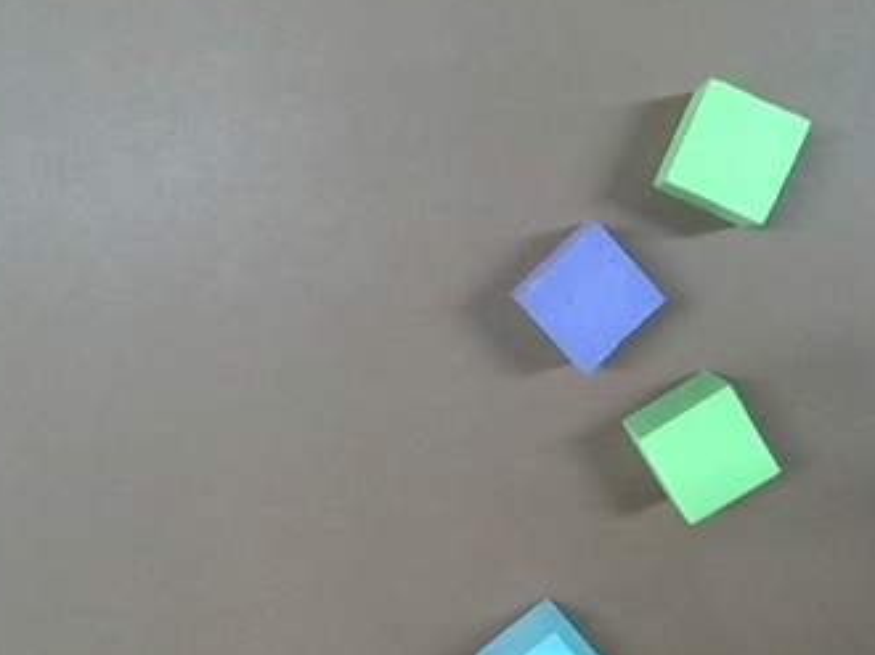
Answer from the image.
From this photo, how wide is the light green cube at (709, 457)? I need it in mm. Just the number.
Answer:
61
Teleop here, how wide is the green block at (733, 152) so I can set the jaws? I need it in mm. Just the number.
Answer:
64
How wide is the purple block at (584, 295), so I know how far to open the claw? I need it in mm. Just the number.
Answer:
62
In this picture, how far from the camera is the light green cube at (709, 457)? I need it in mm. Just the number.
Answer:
586
